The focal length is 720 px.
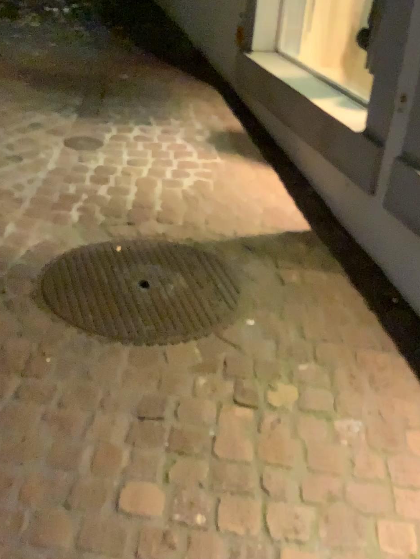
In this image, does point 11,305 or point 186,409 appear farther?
point 11,305

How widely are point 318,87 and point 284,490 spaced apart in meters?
2.20

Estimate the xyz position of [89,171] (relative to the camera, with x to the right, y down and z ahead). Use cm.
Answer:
(-54, -48, 321)

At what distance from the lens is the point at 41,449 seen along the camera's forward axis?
5.59 ft

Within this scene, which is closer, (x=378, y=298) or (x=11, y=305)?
(x=11, y=305)

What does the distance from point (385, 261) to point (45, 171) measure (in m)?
1.52

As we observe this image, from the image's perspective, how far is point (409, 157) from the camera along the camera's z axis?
7.96 ft

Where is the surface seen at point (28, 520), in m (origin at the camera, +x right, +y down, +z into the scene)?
(-0.39, 0.52, 1.51)

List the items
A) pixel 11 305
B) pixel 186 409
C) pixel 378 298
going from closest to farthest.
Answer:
pixel 186 409, pixel 11 305, pixel 378 298

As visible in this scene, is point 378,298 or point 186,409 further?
point 378,298

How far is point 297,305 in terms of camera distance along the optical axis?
2.37m

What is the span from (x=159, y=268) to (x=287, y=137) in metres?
1.21

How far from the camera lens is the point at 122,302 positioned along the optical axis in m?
2.32

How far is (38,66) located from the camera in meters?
4.54

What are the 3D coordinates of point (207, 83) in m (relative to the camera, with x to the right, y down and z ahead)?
(-0.02, -1.24, 4.66)

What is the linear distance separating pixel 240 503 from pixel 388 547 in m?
0.33

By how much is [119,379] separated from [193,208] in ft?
3.85

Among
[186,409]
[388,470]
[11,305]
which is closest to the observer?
[388,470]

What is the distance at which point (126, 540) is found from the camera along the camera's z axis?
1486 mm

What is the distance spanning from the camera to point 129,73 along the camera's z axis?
15.3 feet

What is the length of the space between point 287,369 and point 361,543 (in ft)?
2.03

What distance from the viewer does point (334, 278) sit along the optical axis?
2546 millimetres

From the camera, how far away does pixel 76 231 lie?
8.95 ft
